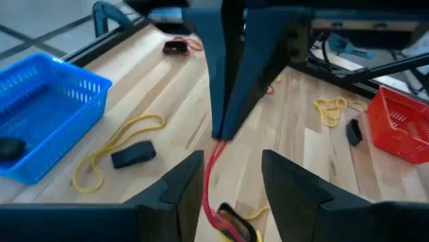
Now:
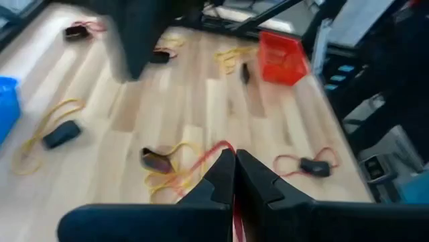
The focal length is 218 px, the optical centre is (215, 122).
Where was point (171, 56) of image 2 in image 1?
[267, 92]
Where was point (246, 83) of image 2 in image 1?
[354, 145]
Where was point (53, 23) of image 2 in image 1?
[157, 34]
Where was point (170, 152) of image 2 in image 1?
[252, 217]
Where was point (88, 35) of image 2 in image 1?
[185, 51]
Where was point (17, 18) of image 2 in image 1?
[130, 24]
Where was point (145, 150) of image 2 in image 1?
[223, 205]
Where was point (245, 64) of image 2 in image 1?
[355, 120]
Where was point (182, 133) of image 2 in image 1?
hidden
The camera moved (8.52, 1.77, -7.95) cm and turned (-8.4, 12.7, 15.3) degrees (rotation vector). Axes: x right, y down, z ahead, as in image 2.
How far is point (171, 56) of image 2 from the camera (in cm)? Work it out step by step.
In image 1: (267, 92)
Lens distortion: small
Without the rotation = (267, 92) rotated by (8.4, -12.7, -15.3) degrees = (205, 53)
Parallax in x = 205 − 171 = 34 px
Pixels from centre = 205 − 215 = -10 px
Depth = (focal length × move right − pixels from centre × move ahead) / parallax = (218 × 8.52 − (-10) × (-7.95)) / 34 = (1857.36 − 79.5) / 34 = 1777.86 / 34 = 52.3 cm
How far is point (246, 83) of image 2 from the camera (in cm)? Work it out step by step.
In image 1: (354, 145)
Lens distortion: small
Without the rotation = (354, 145) rotated by (8.4, -12.7, -15.3) degrees = (292, 85)
Parallax in x = 292 − 246 = 46 px
Pixels from centre = 292 − 215 = 77 px
Depth = (focal length × move right − pixels from centre × move ahead) / parallax = (218 × 8.52 − 77 × (-7.95)) / 46 = (1857.36 − (-612.15)) / 46 = 2469.51 / 46 = 53.7 cm
